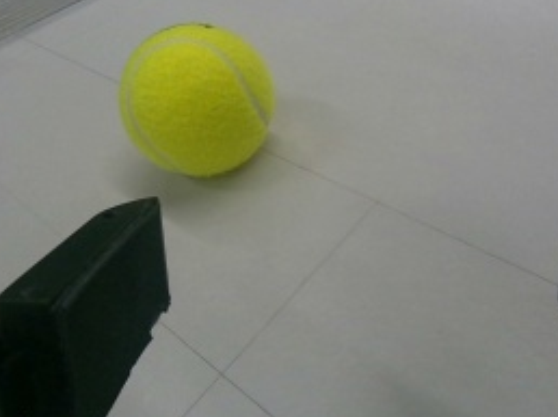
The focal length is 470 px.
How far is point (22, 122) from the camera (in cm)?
28.1
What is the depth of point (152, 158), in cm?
20.1
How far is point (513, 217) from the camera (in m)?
0.187
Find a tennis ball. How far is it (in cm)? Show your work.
Location: (197, 102)
Edge pixels: (120, 100), (273, 100)
Size in pixels = 273 - 120 = 153 px
True size: about 6.3 cm
Distance from the camera = focal length * true size / size in pixels = 470 * 6.3 / 153 = 19.4 cm
